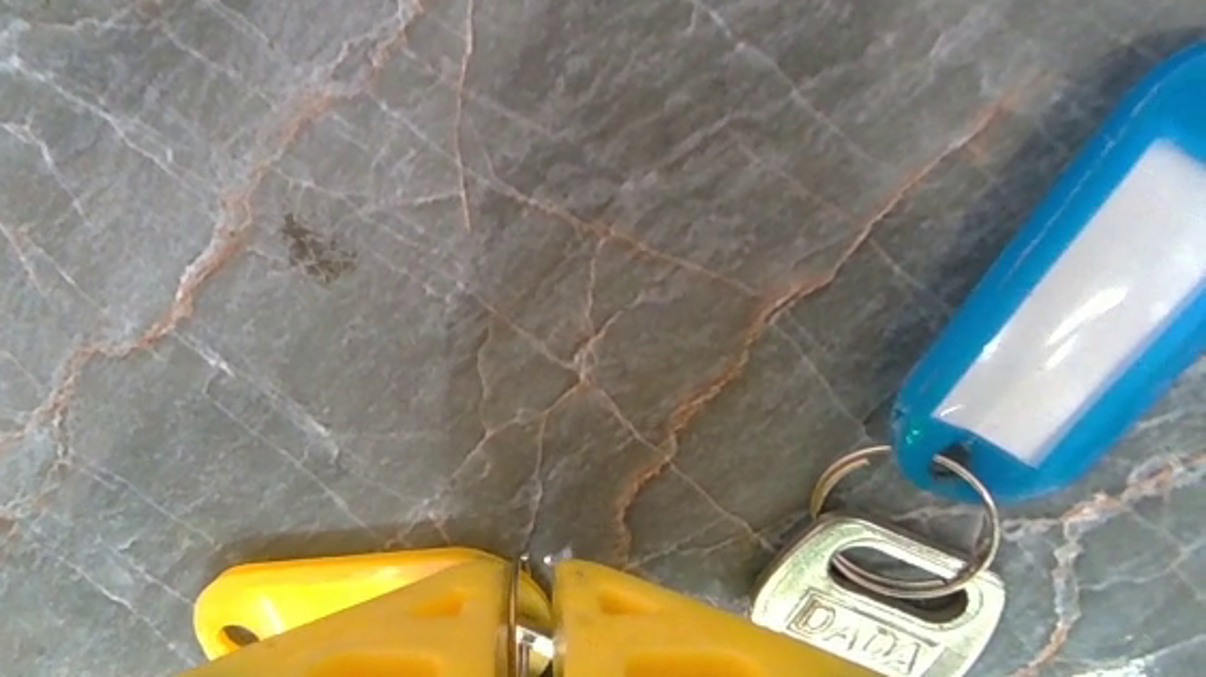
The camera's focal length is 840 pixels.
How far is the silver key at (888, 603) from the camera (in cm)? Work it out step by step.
Physical size ≈ 2.4 cm
Edges: (781, 556), (983, 645)
Apparent size = √((983 − 781)² + (645 − 556)²) = 221 px
Distance = focal length × physical size / apparent size = 840 × 2.4 / 221 = 9.1 cm
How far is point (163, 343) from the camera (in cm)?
10.1
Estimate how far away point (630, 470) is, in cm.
9.4
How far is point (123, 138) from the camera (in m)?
0.09
